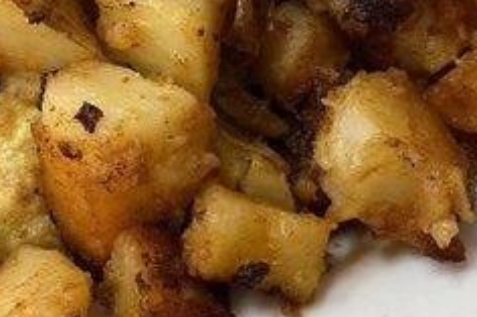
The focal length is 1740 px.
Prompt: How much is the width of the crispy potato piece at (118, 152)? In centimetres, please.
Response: My estimate is 2.9 centimetres.

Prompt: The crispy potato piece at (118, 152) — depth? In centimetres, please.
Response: 29.5 centimetres, roughly.

